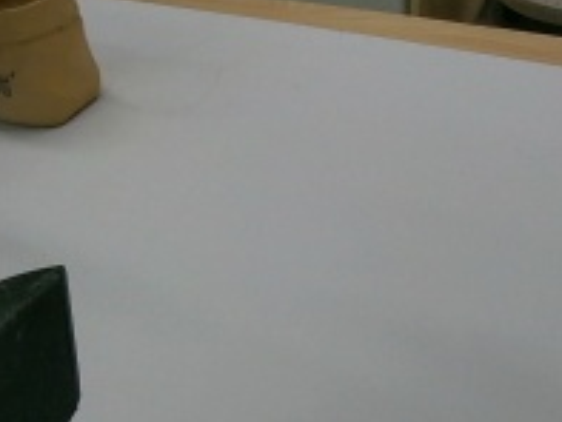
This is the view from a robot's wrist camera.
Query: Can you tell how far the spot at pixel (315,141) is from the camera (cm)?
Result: 36.7
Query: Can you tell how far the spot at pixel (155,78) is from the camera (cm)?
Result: 45.4
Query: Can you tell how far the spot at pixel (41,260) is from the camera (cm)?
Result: 30.3
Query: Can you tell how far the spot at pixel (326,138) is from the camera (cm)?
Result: 36.8
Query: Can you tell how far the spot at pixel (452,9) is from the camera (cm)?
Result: 176.6
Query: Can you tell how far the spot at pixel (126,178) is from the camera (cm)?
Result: 35.3
